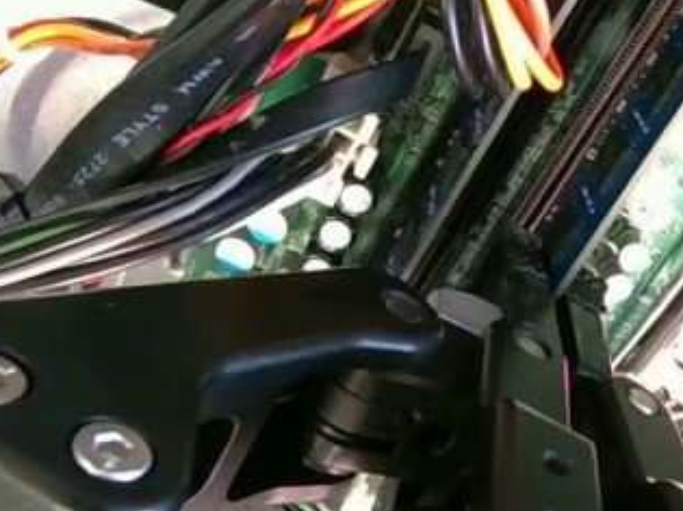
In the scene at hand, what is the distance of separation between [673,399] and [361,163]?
89 millimetres

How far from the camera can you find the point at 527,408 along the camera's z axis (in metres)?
0.100

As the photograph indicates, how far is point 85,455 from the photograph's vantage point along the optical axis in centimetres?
7.1

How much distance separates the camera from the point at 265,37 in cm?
10.1

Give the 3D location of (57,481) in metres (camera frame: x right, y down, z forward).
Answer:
(-0.022, 0.017, 0.068)

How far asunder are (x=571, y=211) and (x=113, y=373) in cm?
10.3

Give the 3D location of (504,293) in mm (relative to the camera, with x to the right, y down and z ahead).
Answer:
(26, 6, 137)

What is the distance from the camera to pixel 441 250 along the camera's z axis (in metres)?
0.172

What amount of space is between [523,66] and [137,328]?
50 millimetres

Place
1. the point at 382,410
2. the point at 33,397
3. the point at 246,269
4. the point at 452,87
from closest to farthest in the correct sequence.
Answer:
the point at 33,397, the point at 382,410, the point at 452,87, the point at 246,269

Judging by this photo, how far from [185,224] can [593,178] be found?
0.076m

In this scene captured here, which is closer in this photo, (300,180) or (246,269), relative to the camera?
(300,180)

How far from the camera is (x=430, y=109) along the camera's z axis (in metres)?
0.160

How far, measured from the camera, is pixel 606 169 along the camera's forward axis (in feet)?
0.508

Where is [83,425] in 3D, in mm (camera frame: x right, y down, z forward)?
(-21, 14, 74)

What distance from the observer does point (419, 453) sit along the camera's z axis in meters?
0.109

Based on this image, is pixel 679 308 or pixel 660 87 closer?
pixel 660 87

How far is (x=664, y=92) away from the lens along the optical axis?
14.7cm

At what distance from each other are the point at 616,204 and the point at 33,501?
4.58 inches

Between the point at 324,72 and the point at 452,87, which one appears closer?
the point at 324,72

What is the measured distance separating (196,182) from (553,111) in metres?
0.071

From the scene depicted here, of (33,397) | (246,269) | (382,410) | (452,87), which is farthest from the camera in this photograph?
(246,269)

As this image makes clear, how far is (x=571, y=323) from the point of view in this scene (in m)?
0.138
